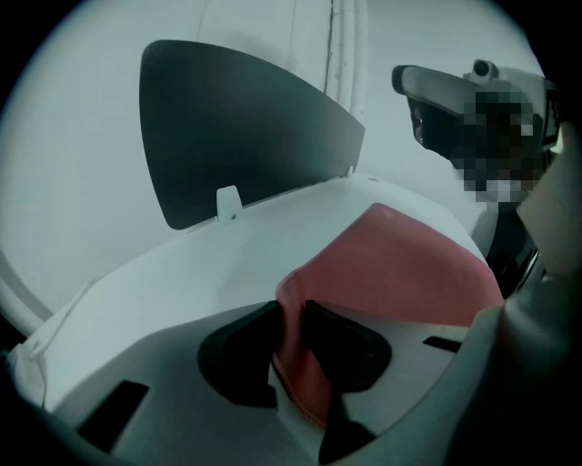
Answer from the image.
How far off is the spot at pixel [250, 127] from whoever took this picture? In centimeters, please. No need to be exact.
20cm.
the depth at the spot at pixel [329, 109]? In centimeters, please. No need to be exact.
32cm.
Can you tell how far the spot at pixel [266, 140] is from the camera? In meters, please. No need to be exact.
0.24m.
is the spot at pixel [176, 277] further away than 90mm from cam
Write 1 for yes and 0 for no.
1
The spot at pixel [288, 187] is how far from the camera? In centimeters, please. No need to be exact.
38cm.
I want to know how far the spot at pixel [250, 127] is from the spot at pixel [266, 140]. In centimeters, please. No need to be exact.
5cm.
